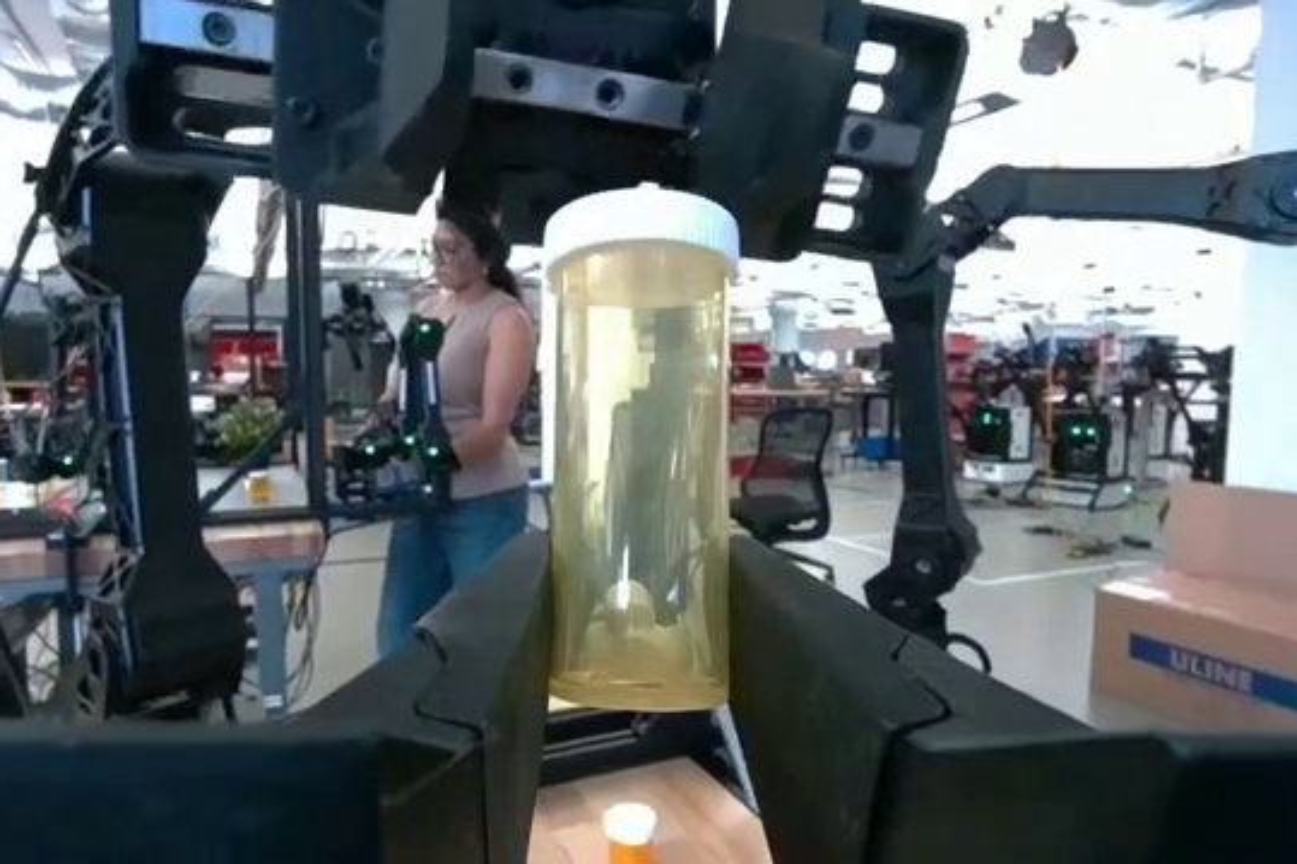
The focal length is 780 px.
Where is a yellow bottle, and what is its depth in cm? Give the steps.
Position in the image: (638, 456)
Endpoints: (642, 188), (642, 708)
Size in pixels = 708 - 188 = 520 px
True size ≈ 6.5 cm
Distance from the camera = focal length · true size / size in pixels = 780 · 6.5 / 520 = 9.8 cm
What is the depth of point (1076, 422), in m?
5.00
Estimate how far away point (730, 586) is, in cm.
9.6
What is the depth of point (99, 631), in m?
0.46
